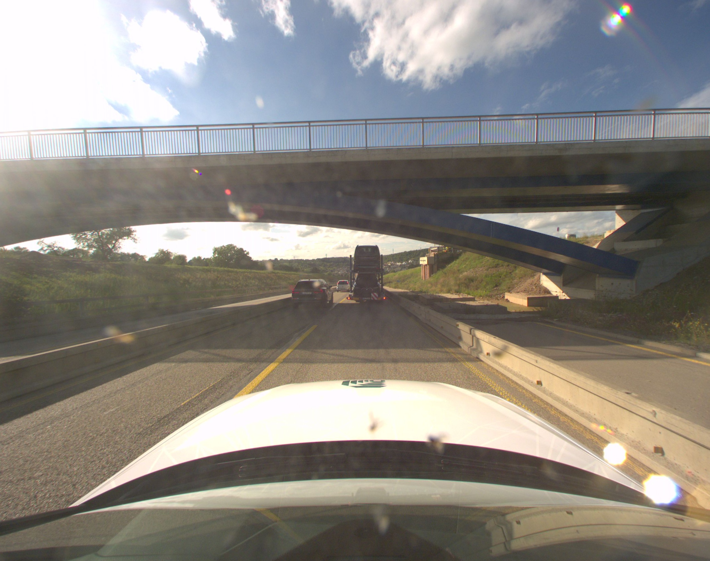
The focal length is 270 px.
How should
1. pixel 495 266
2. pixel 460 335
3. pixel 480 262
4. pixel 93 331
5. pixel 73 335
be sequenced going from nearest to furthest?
pixel 460 335 → pixel 73 335 → pixel 93 331 → pixel 495 266 → pixel 480 262

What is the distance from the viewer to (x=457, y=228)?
14.2 meters

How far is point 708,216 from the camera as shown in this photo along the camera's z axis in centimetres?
1559

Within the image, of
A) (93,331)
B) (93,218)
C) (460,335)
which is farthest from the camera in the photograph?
(93,218)

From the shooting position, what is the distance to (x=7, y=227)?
19.6 meters

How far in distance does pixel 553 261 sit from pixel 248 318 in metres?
20.7

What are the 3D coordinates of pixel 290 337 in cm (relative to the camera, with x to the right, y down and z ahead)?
(-188, 156, 721)

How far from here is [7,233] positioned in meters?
19.7

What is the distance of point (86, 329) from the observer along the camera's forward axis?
10651 millimetres

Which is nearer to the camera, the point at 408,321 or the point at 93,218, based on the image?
the point at 408,321

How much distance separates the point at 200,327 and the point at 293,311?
5.65 metres

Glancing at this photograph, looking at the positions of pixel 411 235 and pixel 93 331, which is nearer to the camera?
pixel 93 331

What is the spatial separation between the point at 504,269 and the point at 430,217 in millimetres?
18116

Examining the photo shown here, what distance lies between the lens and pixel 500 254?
19.3 m

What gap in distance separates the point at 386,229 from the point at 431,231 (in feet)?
10.7

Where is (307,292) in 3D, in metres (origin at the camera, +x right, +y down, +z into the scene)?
(-2.70, 0.70, 13.71)

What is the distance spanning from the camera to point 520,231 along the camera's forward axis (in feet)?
46.5

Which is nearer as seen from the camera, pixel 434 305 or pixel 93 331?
pixel 93 331

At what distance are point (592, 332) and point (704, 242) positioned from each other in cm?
1450

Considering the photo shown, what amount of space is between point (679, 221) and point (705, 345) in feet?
70.1

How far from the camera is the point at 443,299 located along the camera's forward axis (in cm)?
2146

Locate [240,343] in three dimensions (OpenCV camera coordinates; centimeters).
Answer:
(-300, 160, 668)

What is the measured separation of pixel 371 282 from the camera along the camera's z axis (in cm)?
1702
